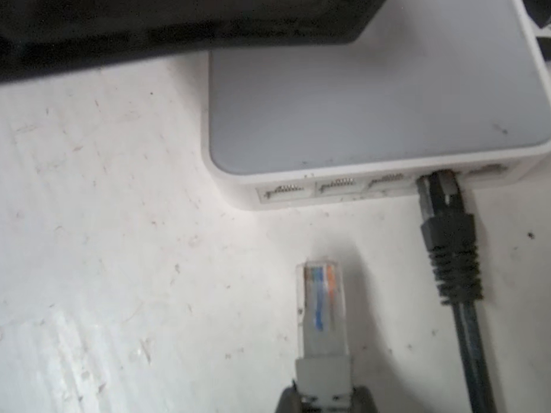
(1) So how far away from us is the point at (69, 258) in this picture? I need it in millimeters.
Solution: 128 mm.
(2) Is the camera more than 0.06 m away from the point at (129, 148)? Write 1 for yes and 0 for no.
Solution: 1
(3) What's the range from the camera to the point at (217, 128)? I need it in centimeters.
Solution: 11.2 cm.
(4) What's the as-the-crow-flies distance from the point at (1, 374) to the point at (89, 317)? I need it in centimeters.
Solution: 2.4 cm.
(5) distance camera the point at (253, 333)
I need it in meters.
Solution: 0.116 m.
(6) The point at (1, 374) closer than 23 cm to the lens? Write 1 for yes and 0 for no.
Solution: 1
